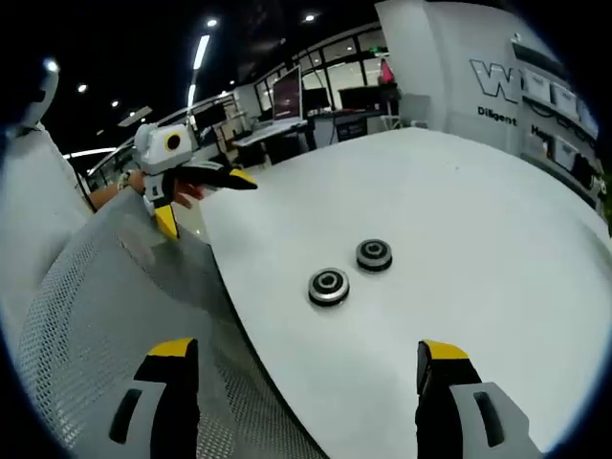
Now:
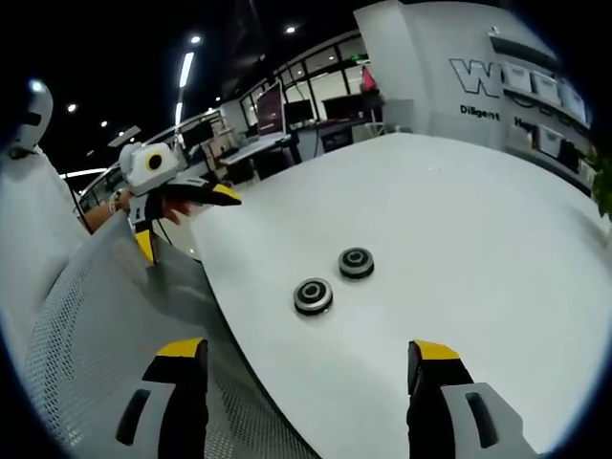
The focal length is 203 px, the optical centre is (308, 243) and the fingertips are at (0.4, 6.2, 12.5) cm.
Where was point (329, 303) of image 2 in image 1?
[345, 295]
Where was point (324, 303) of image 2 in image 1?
[340, 295]
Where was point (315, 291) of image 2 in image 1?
[331, 281]
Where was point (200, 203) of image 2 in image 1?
[214, 186]
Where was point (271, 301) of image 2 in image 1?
[284, 288]
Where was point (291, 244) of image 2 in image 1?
[306, 231]
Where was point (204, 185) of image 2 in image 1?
[220, 168]
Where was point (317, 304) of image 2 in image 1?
[333, 295]
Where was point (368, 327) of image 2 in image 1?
[383, 322]
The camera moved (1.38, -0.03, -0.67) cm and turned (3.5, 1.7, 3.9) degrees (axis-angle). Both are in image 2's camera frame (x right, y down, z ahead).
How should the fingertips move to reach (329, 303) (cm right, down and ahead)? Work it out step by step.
Same point in image 1: (345, 295)
Lens distortion: too large to triangulate
Estimated depth ≈ 20.8 cm
Right of the camera ≈ 2.2 cm
Down from the camera ≈ 6.4 cm
From the fingertips = (right, down, depth) - fingertips = (2.2, 6.4, 20.8) - (0.4, 6.2, 12.5) = (1.8, 0.2, 8.3) cm
Between the fingers? no
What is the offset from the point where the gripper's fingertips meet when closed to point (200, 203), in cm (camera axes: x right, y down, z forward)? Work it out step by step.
Same point in image 1: (214, 186)
Lens distortion: too large to triangulate
Estimated depth ≈ 26.6 cm
Right of the camera ≈ -16.0 cm
Down from the camera ≈ -6.0 cm
From the fingertips = (right, down, depth) - fingertips = (-16.0, -6.0, 26.6) - (0.4, 6.2, 12.5) = (-16.4, -12.2, 14.1) cm
Between the fingers? no
